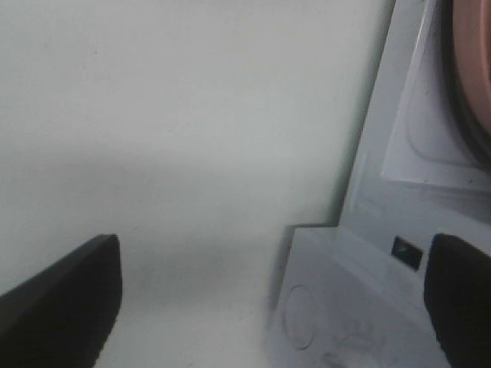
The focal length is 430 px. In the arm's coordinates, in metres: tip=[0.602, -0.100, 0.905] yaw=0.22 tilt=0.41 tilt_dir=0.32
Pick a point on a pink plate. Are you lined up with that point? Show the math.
Pink plate: at (478, 35)
Where the gripper would land: (162, 126)
Error right in the picture ~ 0.163 m
Error up in the picture ~ 0.055 m
Picture right, in the arm's axes = (cos(yaw), sin(yaw)) = (cos(0.22), sin(0.22)) = (0.976, 0.218)
Picture up, in the arm's axes = (-sin(yaw), cos(yaw)) = (-0.218, 0.976)
Move = error right * picture right + error up * picture up = 0.163 * (0.976, 0.218) + 0.055 * (-0.218, 0.976) = (0.147, 0.089) m
Target = tip + move = (0.602, -0.100) + (0.147, 0.089) = (0.749, -0.011) m
Length of the move = sqrt(0.147**2 + 0.089**2) = 0.172 m
Lined up (within 0.02 m)? 0.172 >= 0.02, so no
